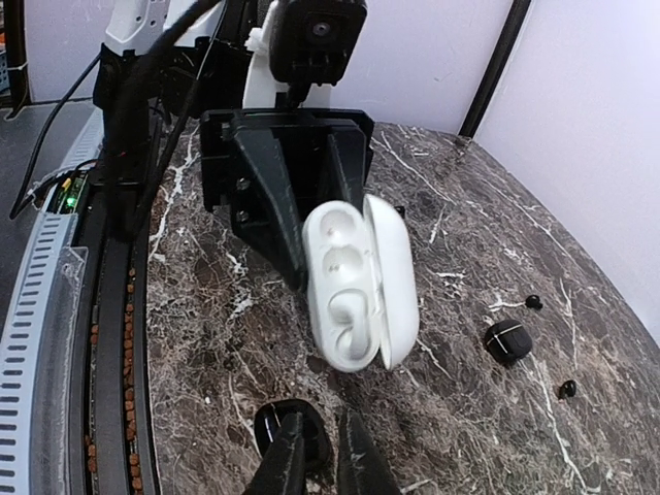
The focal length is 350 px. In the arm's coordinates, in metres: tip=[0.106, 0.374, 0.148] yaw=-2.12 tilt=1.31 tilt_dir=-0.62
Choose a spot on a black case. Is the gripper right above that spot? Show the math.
Black case: pixel (507, 340)
Going straight down, the gripper lands: below the image
Error right in the image ≈ 0.216 m
Error up in the image ≈ 0.132 m
Image right, in the arm's axes = (cos(yaw), sin(yaw)) = (cos(-2.12), sin(-2.12)) = (-0.522, -0.853)
Image up, in the arm's axes = (-sin(yaw), cos(yaw)) = (0.853, -0.522)
Move = error right × image right + error up × image up = 0.216 × (-0.522, -0.853) + 0.132 × (0.853, -0.522) = (0.000, -0.253) m
New position = tip + move = (0.106, 0.374) + (0.000, -0.253) = (0.106, 0.121) m
Distance to move = √(0.000² + (-0.253)²) = 0.253 m
Lined up (within 0.02 m)? 0.253 ≥ 0.02, so no
